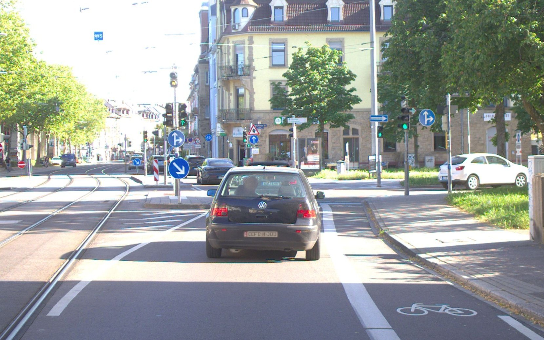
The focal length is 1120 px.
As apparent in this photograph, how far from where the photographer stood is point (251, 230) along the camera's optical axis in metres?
15.5

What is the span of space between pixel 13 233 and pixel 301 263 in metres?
8.03

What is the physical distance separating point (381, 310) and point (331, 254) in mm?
6803

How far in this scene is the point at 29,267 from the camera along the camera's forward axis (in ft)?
49.9

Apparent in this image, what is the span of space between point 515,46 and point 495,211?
378cm

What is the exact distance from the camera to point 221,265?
1593cm

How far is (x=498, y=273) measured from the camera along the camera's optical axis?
1427cm

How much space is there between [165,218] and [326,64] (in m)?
51.7

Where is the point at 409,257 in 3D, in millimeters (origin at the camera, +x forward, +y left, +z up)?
(17899, -2180, -1390)

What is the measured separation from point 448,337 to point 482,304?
2.39 metres

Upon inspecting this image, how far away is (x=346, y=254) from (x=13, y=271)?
228 inches

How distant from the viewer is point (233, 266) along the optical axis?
51.7 feet

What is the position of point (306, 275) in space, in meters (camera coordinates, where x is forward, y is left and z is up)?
(14.59, -0.45, -1.37)

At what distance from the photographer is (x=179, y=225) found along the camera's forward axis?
78.6ft

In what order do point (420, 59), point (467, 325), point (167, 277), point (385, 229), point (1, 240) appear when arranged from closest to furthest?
1. point (467, 325)
2. point (167, 277)
3. point (1, 240)
4. point (385, 229)
5. point (420, 59)

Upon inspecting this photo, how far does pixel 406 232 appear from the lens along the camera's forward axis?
2219cm

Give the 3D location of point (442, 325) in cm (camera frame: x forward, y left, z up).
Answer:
(1042, -158, -142)

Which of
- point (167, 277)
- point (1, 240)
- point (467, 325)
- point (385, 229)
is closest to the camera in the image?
point (467, 325)

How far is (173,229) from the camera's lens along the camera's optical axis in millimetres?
22952

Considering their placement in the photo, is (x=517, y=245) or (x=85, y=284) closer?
(x=85, y=284)

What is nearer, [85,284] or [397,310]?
[397,310]

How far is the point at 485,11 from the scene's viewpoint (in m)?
26.5

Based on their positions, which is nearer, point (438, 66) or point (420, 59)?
point (438, 66)
